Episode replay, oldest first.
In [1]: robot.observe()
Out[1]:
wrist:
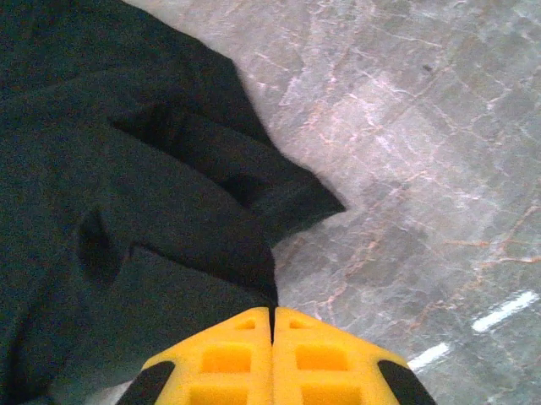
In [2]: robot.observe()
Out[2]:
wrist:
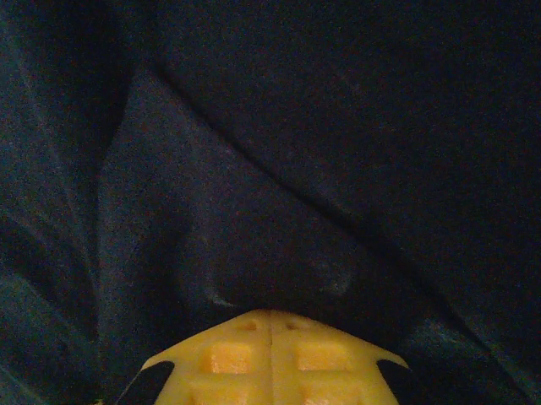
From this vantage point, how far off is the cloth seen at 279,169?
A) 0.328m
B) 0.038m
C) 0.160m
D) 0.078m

D) 0.078m

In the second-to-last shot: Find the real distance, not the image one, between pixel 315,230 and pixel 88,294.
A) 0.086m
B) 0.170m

B) 0.170m

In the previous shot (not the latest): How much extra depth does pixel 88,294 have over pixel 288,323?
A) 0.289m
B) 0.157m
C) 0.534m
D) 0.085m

B) 0.157m

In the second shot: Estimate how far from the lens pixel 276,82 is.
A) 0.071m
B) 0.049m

A) 0.071m

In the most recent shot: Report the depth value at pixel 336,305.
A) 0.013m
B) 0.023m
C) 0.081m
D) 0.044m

C) 0.081m

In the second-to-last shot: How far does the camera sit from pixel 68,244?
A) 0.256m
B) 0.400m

A) 0.256m

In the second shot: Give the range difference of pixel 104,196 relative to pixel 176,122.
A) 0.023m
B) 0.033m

A) 0.023m

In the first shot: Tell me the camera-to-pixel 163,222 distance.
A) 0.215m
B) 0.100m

A) 0.215m

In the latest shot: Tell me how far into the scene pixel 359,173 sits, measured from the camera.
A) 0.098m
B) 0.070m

B) 0.070m

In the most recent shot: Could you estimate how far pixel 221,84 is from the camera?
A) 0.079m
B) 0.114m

A) 0.079m

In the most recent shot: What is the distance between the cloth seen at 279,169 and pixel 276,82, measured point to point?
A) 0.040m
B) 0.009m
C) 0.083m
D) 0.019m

D) 0.019m

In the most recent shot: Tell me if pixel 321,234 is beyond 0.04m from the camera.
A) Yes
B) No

A) Yes

